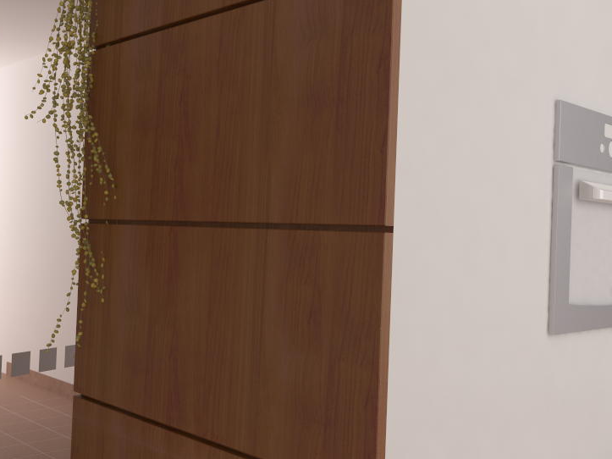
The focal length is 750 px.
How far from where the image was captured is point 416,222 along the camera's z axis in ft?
3.80

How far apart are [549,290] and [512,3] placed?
0.54m

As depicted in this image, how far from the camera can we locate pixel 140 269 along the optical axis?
61.1 inches

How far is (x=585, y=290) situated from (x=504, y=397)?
1.14ft

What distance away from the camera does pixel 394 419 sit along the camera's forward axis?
113 cm

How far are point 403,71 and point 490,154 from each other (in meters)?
0.27

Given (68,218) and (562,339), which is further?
(68,218)

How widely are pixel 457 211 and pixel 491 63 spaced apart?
0.90 feet

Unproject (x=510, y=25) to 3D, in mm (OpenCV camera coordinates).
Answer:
(363, -363, 1343)

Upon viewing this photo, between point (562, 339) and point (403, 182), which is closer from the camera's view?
point (403, 182)

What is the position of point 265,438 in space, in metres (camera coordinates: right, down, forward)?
(-0.07, 0.35, 1.27)

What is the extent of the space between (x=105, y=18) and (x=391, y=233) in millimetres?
950

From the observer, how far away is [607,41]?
163cm

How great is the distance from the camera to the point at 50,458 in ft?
12.5

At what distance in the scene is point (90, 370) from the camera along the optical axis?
168 cm

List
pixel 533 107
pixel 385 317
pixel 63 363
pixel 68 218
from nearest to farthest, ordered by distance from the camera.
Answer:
1. pixel 385 317
2. pixel 533 107
3. pixel 68 218
4. pixel 63 363

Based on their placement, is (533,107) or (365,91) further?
(533,107)

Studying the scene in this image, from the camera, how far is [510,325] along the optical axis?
136 centimetres

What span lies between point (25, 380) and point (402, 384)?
5134 millimetres

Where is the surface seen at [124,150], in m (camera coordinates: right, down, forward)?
(-0.39, -0.17, 1.61)

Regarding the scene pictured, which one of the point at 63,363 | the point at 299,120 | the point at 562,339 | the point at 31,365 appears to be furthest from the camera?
the point at 31,365

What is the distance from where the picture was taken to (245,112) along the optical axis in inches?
52.5

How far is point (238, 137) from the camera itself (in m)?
1.34
